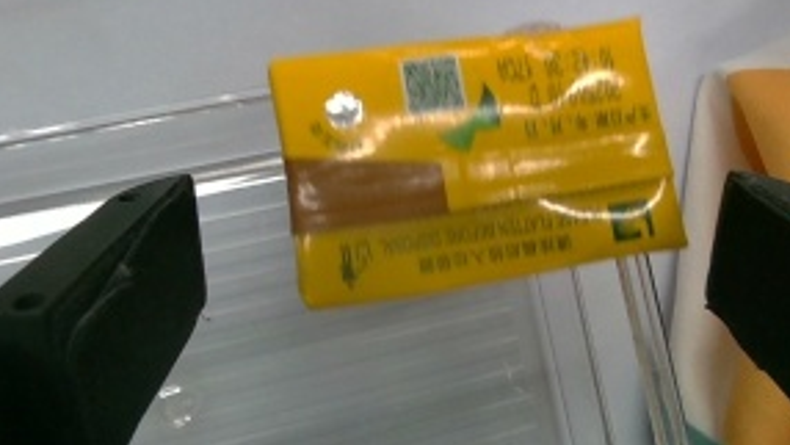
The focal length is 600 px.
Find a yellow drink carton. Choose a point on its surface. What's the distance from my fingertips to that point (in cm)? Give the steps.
Where the fingertips would meet: at (452, 197), depth ≈ 11.2 cm
Yellow drink carton: at (476, 156), depth ≈ 11.1 cm
Forward = object depth − fingertip depth = 11.1 − 11.2 = -0.1 cm
Right of the fingertips ≈ 0.4 cm
Down from the fingertips ≈ -0.8 cm
Straight-line distance = √(forward² + right² + down²) = √((-0.1)² + 0.4² + (-0.8)²) = 0.9 cm
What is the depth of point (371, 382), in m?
0.202
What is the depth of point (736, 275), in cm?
9.0
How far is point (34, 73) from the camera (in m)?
0.195
